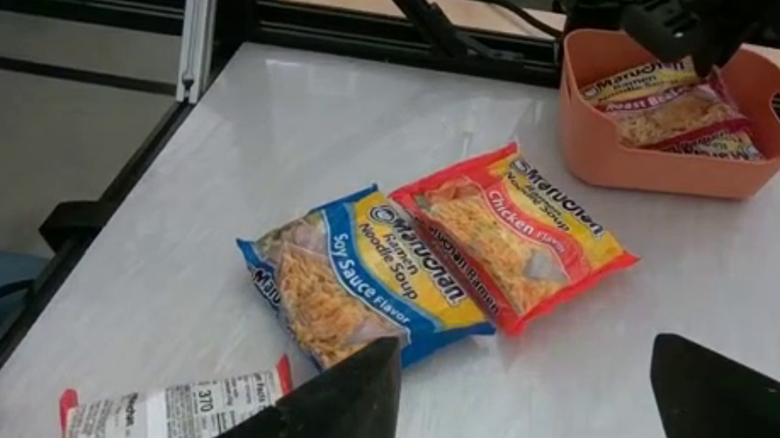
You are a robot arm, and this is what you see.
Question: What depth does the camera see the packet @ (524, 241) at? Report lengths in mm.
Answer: 374 mm

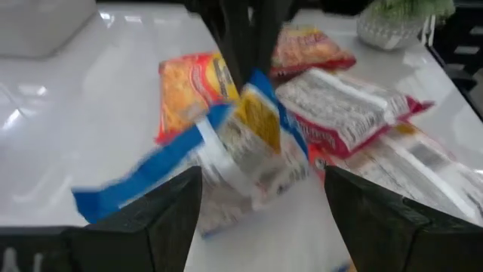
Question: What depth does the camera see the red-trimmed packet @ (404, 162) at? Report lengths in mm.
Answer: 213 mm

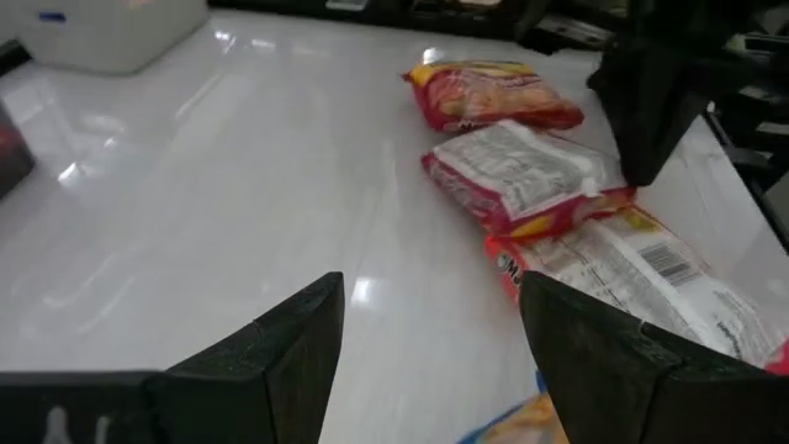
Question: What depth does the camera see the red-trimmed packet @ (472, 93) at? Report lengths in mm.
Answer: 323 mm

